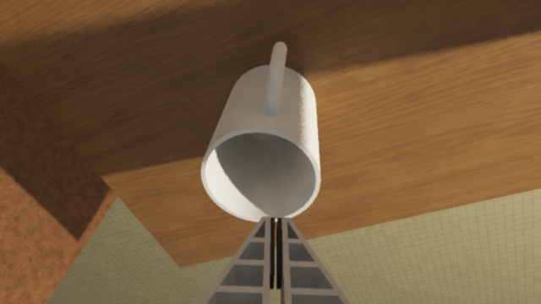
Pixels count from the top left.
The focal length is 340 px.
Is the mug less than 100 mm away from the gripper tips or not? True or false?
false

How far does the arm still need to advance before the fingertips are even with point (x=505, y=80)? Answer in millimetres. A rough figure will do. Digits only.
170

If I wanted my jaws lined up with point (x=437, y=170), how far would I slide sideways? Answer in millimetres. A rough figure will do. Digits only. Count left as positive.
-170

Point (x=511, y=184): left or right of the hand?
right

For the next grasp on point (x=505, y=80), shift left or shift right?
right

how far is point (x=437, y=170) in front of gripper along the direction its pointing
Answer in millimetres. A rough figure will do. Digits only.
171

